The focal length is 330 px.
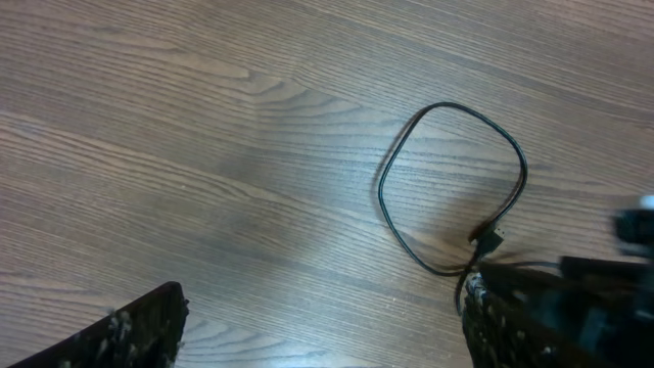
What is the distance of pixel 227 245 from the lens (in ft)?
1.218

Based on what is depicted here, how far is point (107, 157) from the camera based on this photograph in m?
0.359

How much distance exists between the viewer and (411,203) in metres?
0.386

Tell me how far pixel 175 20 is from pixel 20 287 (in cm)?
33.4

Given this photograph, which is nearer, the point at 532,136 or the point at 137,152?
the point at 137,152

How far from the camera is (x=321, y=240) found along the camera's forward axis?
0.379m

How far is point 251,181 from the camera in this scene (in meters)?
0.372

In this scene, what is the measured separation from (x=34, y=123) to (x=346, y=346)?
0.423 meters

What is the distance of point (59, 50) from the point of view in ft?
1.158

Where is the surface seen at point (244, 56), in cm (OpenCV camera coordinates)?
(-9.3, -14.3, 36.8)

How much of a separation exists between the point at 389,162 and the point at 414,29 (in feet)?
0.515

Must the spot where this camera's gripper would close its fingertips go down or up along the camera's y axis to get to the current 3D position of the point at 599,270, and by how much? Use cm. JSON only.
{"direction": "down", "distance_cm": 4.1}

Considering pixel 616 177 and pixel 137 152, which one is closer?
pixel 137 152

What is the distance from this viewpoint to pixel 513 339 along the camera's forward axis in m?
0.071

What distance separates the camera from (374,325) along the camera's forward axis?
387 millimetres

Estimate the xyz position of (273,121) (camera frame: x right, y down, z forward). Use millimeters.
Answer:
(-61, -71, 372)

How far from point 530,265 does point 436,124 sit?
0.207 meters

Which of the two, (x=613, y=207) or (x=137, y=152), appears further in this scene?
(x=613, y=207)

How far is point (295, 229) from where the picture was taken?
377 mm

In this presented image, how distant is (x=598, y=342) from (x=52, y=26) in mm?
557

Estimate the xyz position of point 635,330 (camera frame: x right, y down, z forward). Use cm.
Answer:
(19.1, 9.1, 20.5)

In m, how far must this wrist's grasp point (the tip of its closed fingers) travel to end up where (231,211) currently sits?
0.296

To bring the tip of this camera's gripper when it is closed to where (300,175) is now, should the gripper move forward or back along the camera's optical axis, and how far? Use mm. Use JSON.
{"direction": "forward", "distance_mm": 281}

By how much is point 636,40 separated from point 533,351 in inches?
20.55

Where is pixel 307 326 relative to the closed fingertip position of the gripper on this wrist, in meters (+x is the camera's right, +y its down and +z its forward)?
(-0.023, 0.129, 0.285)
